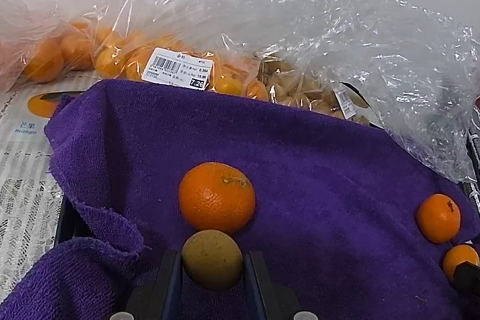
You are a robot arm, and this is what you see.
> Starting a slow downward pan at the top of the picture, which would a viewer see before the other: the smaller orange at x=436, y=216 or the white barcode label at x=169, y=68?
the white barcode label
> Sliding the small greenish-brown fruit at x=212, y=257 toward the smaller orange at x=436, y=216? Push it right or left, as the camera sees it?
right
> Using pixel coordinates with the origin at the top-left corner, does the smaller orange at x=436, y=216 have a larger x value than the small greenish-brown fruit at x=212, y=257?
yes
